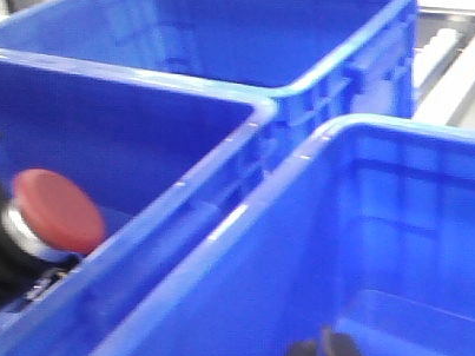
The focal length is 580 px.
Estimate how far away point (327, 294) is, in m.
0.435
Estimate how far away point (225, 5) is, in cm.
77.9
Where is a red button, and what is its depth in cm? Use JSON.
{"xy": [57, 209], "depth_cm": 21.7}
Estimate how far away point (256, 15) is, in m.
0.766
